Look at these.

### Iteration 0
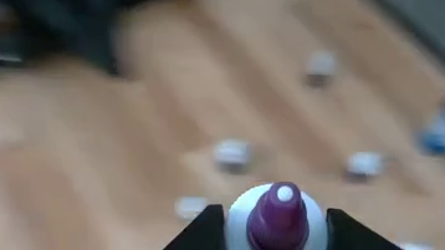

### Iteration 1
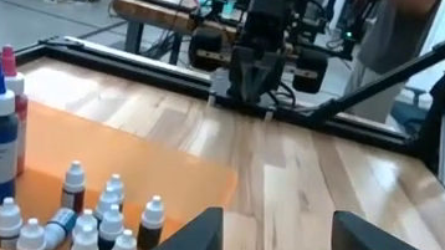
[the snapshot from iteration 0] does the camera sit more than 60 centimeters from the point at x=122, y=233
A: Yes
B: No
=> B
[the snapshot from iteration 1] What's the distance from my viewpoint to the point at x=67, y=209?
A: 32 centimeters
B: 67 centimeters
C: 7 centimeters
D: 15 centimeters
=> A
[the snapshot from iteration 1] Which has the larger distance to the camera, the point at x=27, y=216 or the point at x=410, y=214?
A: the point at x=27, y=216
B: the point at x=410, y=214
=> B
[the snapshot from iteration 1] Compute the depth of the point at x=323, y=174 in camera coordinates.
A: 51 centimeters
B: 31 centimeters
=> A
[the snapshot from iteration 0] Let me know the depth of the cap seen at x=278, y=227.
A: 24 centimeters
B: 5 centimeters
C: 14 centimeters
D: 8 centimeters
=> D
